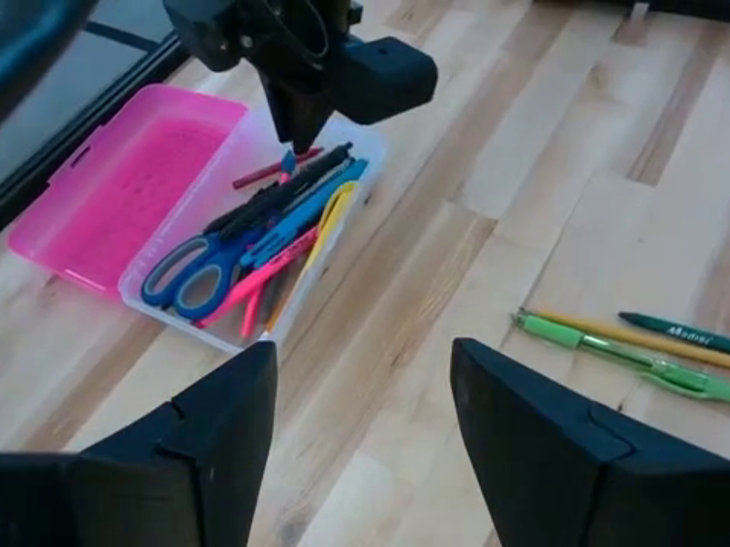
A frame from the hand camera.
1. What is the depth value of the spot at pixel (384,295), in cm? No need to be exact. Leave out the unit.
37
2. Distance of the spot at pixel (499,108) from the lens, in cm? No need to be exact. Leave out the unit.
46
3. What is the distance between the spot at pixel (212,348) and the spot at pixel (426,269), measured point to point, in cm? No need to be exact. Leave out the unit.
17
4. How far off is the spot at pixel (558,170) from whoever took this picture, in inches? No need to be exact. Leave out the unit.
16
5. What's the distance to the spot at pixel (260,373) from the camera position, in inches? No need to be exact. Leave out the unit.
3
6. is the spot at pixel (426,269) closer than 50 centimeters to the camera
Yes.
